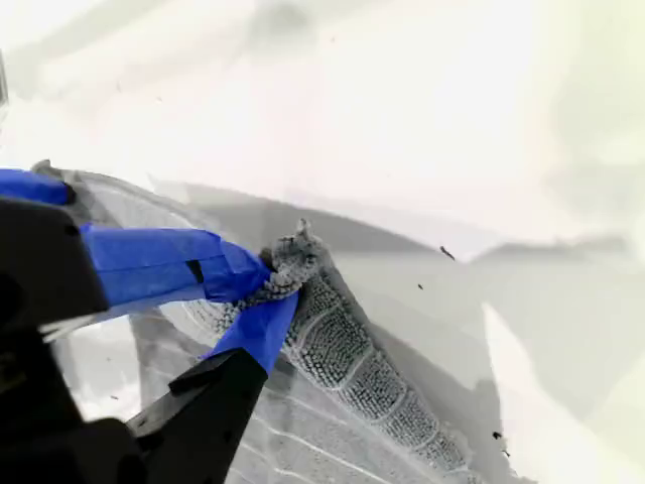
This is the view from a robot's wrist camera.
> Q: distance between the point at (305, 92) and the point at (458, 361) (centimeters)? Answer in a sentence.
The Euclidean distance from the point at (305, 92) to the point at (458, 361) measures 14.1cm.
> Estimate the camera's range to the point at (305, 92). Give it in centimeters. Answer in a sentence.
By my estimate, the point at (305, 92) is 21.5cm from the camera.
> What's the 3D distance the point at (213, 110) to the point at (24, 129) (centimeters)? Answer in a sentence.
Measured point to point, the point at (213, 110) and the point at (24, 129) are 22.8cm apart.
